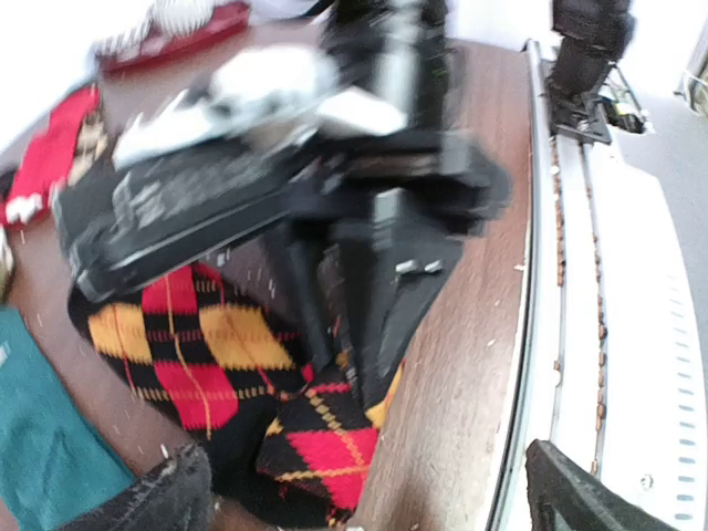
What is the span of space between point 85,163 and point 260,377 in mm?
301

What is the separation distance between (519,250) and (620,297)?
7.6 cm

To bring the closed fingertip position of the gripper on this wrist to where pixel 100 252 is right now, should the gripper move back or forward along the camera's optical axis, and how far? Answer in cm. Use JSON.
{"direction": "back", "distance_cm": 3.8}

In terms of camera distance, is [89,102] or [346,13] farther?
[89,102]

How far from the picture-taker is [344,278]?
118mm

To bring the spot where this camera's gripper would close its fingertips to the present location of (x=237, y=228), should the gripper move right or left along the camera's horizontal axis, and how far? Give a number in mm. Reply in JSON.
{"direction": "left", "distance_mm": 29}

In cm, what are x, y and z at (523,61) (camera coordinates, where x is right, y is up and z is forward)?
(21.8, 29.4, 41.9)

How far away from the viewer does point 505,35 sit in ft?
1.616

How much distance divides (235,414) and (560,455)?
138 millimetres

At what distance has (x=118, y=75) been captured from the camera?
45.0 cm

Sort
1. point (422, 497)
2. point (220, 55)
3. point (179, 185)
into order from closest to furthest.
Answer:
point (179, 185) < point (422, 497) < point (220, 55)

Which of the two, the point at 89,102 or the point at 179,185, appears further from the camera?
the point at 89,102

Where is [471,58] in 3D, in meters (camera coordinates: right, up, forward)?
(0.140, 0.284, 0.414)

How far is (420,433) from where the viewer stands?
165 millimetres

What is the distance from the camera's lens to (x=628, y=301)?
0.657 ft

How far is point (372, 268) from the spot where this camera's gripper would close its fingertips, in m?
0.057

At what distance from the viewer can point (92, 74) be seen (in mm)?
493

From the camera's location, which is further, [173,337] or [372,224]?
[173,337]

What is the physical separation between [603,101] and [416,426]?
432 millimetres

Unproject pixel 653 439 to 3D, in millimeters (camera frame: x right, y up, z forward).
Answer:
(158, -89, 147)

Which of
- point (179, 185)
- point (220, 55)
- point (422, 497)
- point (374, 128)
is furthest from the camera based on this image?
point (220, 55)

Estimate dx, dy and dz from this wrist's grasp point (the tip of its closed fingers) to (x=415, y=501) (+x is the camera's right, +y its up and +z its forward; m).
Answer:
(0.022, -0.049, 0.052)

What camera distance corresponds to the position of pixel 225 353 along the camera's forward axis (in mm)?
176

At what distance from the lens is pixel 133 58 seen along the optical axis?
0.493 meters

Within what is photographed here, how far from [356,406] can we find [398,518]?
0.197 ft

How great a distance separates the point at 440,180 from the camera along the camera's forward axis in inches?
4.00

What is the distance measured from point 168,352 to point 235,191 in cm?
13.3
